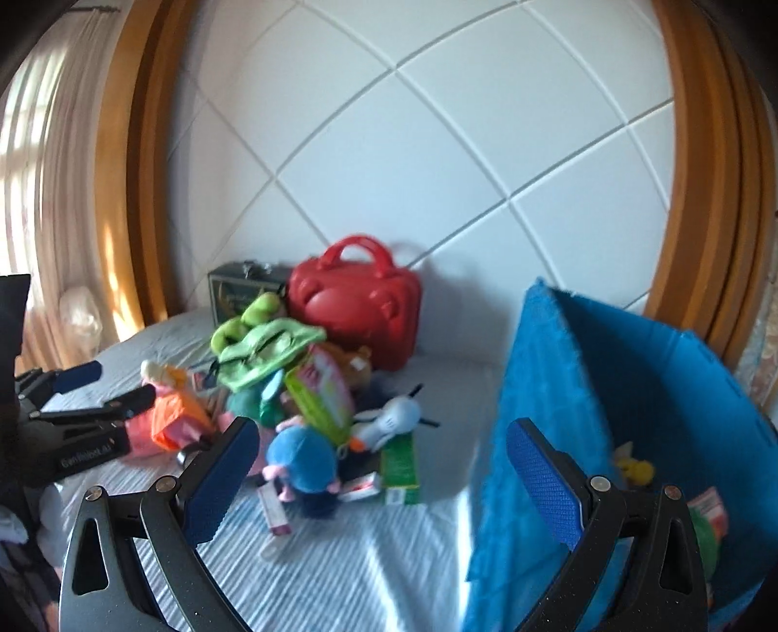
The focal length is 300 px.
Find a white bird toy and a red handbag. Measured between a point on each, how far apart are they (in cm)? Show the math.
White bird toy: pixel (394, 418), depth ≈ 44.1 cm
Red handbag: pixel (358, 302), depth ≈ 60.2 cm
Difference in the image plane ≈ 20.3 cm
Depth difference = 60.2 - 44.1 = 16.1 cm
Straight-line distance = sqrt(difference in the image plane^2 + depth difference^2) = sqrt(20.3^2 + 16.1^2) = 25.9 cm
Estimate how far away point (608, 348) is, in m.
0.466
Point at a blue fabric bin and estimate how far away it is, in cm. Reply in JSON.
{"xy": [608, 413], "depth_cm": 49.9}
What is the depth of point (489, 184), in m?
0.584
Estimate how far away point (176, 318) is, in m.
0.824
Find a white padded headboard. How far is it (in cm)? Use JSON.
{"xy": [438, 146], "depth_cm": 57.3}
